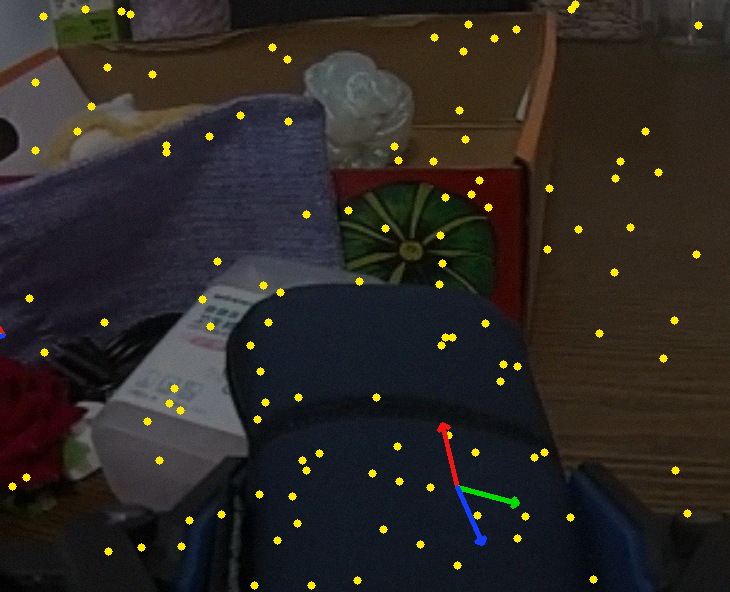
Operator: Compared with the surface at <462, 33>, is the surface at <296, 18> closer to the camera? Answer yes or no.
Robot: no
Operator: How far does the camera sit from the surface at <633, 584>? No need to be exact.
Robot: about 89 mm
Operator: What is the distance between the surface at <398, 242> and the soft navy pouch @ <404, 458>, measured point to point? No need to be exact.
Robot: about 157 mm
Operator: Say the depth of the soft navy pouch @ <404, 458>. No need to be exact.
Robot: about 115 mm
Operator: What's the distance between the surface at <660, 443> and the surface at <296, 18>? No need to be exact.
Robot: about 569 mm
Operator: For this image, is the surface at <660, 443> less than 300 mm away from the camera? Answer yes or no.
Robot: yes
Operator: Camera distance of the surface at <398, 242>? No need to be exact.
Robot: about 267 mm
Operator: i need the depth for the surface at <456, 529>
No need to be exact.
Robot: about 105 mm
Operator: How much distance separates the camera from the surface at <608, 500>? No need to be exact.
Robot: about 107 mm
